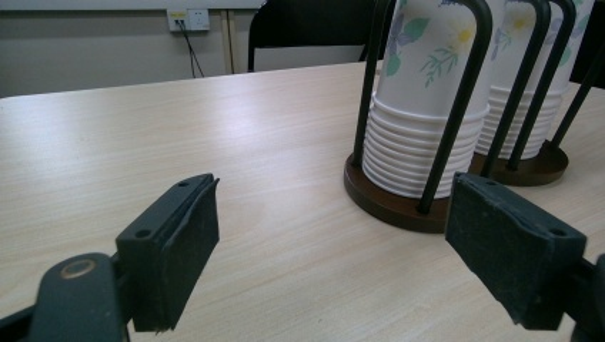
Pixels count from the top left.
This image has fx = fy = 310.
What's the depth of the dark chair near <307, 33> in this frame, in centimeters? 100.1 cm
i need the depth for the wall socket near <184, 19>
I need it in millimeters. 1310 mm
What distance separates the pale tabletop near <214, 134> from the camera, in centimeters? 30.7 cm
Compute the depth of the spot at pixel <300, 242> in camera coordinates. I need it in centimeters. 18.3 cm
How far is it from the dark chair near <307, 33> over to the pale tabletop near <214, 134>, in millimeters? 813 mm
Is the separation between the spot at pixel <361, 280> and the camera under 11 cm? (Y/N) N
